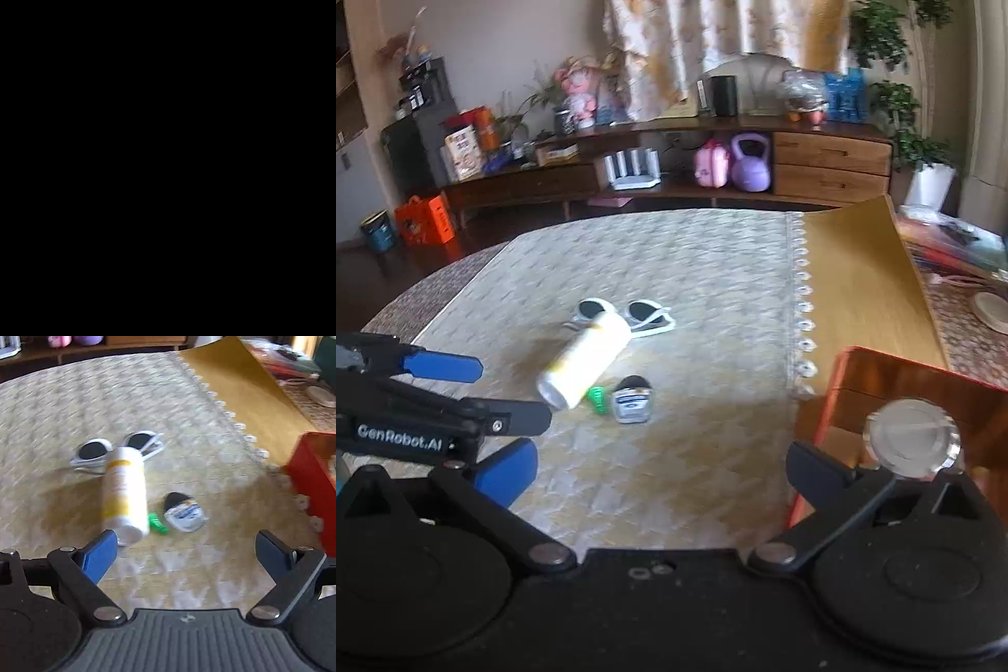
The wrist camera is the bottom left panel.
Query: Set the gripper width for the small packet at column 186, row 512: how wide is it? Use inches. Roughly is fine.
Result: About 2 inches
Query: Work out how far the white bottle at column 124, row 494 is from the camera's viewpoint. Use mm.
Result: About 261 millimetres
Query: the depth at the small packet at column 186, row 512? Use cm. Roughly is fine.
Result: About 29 centimetres
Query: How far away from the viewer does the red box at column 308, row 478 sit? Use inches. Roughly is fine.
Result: About 13 inches
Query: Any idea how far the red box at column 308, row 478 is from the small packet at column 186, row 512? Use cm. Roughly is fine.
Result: About 17 centimetres
